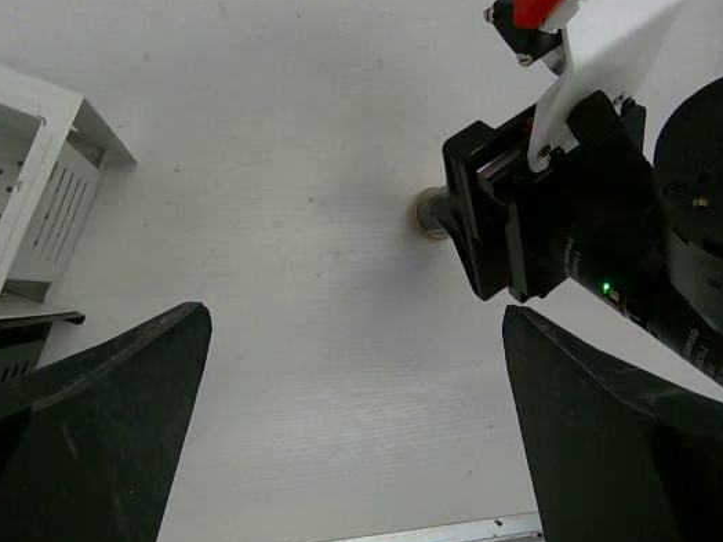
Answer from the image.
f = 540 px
Q1. does the rack @ (18, 188) sit closer to the lens than the spot at (359, 119) does
A) No B) Yes
A1. B) Yes

Q2. does the spot at (584, 484) sit closer to the lens than the spot at (215, 265) does
A) No B) Yes
A2. B) Yes

Q3. does the spot at (220, 219) sit closer to the lens than the spot at (54, 214) does
A) Yes B) No
A3. B) No

Q4. does the spot at (83, 528) sit closer to the lens than the spot at (327, 124) does
A) Yes B) No
A4. A) Yes

